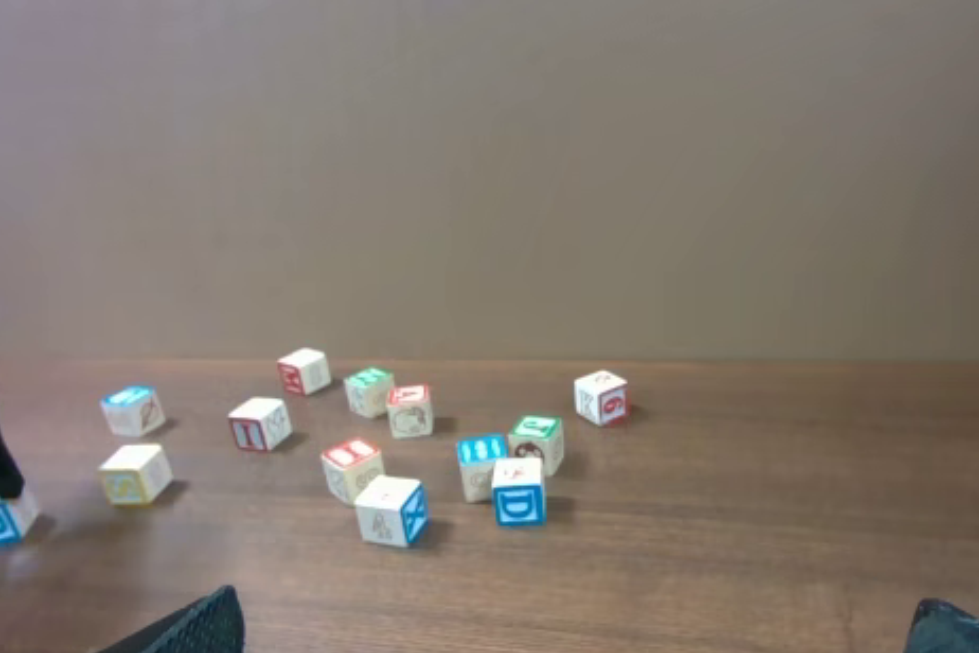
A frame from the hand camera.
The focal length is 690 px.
Sweeping your eyes across this photo in one direction, from which side, right or left, should you start so that the red-faced cube at x=352, y=463 is seen before the blue-faced cube at x=518, y=475?
Answer:
left
Listing the red-faced cube at x=352, y=463 and the blue-faced cube at x=518, y=475 by position from left to right, someone accidentally reversed the order. Which ended up last, the red-faced cube at x=352, y=463 or the blue-faced cube at x=518, y=475?
Answer:
the red-faced cube
